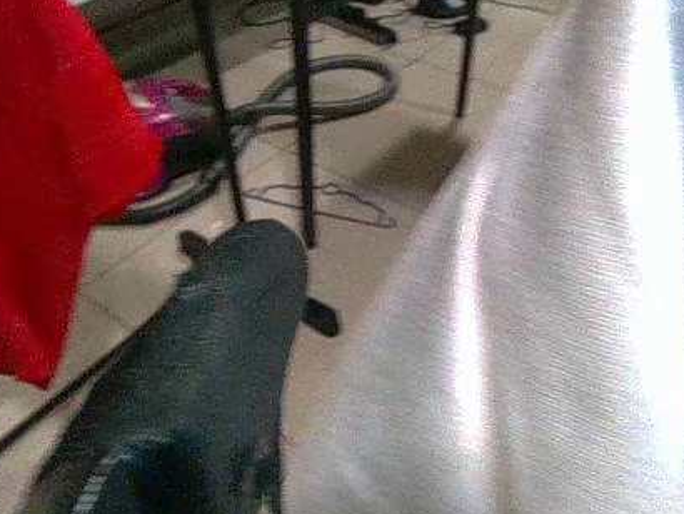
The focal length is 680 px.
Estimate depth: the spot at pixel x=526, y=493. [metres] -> 0.080
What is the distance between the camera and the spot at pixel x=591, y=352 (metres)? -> 0.073
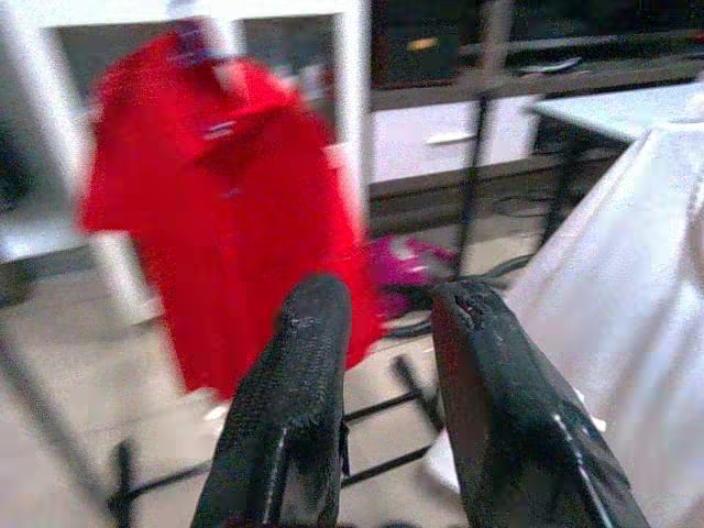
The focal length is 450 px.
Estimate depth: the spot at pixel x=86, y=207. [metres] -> 0.584
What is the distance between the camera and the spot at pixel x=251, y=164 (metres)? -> 0.493
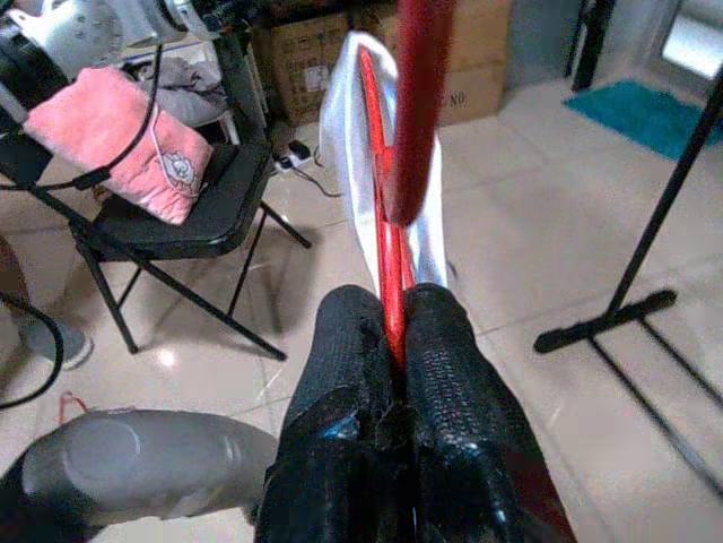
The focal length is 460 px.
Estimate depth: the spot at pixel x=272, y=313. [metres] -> 1.217
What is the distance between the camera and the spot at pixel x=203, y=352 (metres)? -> 1.157
